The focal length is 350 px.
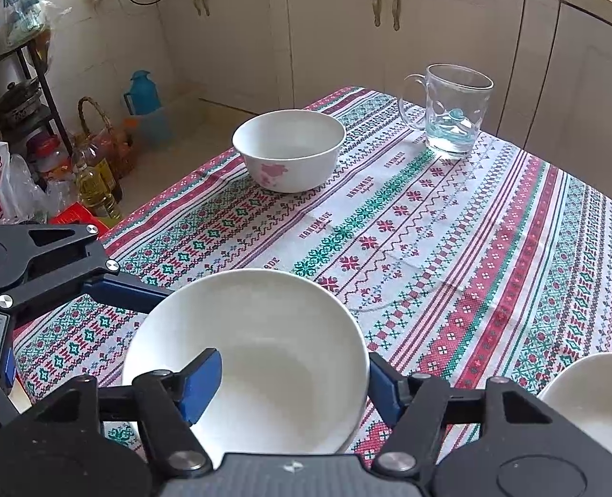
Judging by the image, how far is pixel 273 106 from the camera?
4.513 ft

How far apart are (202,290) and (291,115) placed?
26.9 cm

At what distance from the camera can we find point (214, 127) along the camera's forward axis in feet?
5.331

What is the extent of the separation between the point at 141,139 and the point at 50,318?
4.635ft

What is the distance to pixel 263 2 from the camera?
3.432 feet

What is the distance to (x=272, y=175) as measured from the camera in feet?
1.040

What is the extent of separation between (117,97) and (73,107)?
23.1 cm

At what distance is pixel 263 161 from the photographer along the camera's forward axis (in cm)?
30.4

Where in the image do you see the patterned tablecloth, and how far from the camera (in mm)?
(472, 244), 294 mm

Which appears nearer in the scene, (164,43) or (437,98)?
(437,98)

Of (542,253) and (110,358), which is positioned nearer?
(110,358)

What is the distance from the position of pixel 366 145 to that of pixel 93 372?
0.372 m

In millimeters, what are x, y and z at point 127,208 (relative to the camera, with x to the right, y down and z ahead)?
(-678, -162, 1232)

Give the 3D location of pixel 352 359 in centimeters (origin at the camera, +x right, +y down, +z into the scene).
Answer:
(1.9, 4.4, 13.8)

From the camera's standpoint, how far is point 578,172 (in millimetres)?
729

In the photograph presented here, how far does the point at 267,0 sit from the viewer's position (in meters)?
1.033

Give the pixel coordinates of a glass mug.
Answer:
(453, 113)

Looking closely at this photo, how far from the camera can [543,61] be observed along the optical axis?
638mm

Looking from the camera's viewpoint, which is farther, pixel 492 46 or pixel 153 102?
pixel 153 102
